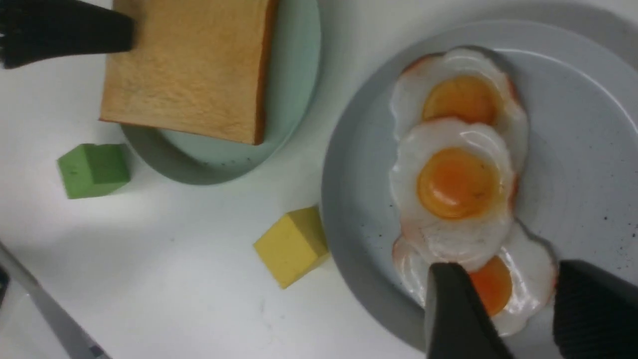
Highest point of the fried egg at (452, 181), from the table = 1.2 in
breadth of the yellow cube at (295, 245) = 1.7 in
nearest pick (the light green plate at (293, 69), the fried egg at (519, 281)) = the fried egg
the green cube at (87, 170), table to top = 1.4 in
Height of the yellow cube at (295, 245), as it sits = 1.4 in
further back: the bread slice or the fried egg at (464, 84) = the bread slice
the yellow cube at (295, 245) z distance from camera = 10.8 in
